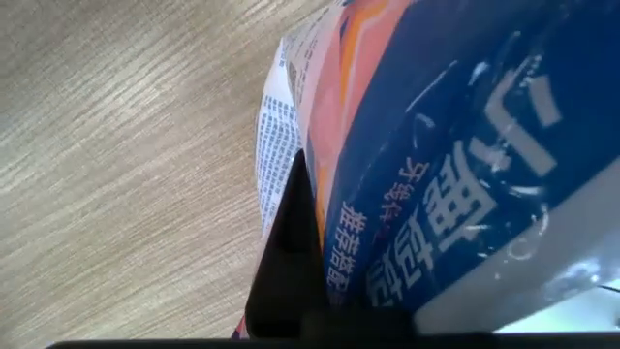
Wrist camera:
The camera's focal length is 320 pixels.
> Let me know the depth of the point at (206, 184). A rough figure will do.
18 cm
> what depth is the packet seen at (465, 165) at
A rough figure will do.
5 cm
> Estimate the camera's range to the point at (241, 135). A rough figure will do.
17 cm
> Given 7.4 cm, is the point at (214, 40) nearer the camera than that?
No
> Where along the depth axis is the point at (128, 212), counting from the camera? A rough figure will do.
19 cm
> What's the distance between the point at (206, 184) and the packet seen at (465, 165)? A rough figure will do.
15 cm
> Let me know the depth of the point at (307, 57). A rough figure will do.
9 cm
